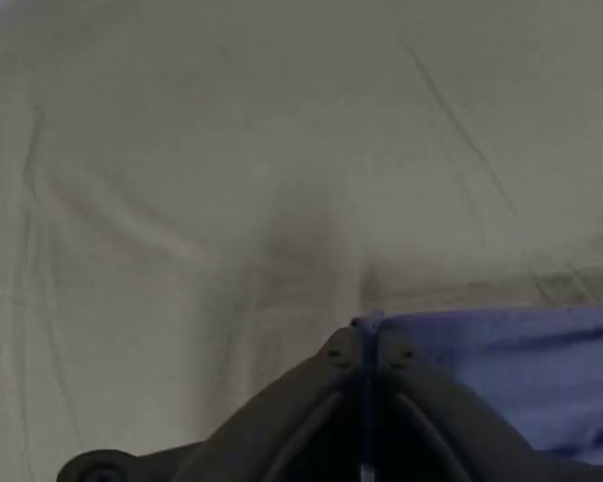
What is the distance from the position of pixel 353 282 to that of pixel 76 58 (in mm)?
460

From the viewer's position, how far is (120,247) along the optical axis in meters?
0.279

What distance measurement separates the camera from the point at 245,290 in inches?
10.26

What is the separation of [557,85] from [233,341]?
0.471 meters

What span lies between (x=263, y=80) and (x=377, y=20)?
0.694 ft

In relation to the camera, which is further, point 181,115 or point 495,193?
point 181,115

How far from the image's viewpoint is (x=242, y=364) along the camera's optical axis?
235 mm

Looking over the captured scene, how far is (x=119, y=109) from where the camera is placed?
14.07 inches

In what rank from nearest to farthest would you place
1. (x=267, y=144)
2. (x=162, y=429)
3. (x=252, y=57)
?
(x=162, y=429) < (x=267, y=144) < (x=252, y=57)

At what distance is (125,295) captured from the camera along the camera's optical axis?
0.260 metres

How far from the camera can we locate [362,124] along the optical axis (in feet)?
1.100

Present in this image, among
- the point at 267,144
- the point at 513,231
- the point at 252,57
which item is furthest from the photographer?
the point at 252,57

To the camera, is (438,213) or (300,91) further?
(300,91)

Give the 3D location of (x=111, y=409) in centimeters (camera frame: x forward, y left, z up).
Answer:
(22.2, 12.8, -11.5)

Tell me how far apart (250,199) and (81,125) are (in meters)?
0.217

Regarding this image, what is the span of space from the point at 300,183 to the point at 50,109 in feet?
1.039

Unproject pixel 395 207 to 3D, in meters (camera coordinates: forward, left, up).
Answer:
(0.288, -0.074, 0.025)

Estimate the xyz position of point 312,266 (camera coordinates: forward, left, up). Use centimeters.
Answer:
(26.7, -0.8, -1.8)

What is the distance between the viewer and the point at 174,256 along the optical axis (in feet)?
0.900

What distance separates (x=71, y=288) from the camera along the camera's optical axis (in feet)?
0.863

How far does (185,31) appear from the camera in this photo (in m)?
0.436

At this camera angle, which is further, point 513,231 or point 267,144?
point 267,144

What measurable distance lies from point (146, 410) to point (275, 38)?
0.415 metres
